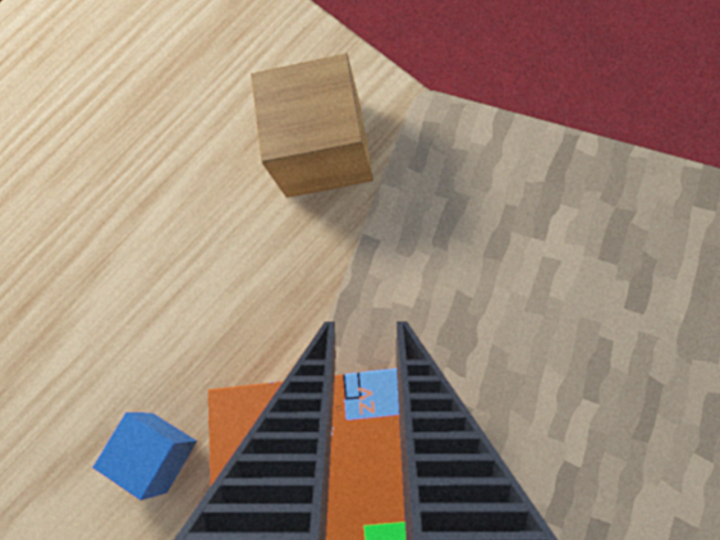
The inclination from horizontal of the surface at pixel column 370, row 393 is 0 degrees.
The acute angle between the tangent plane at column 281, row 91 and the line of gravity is 90 degrees.
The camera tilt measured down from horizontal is 75 degrees.
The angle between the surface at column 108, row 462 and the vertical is 90 degrees.
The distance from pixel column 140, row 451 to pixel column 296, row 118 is 17.8 centimetres.
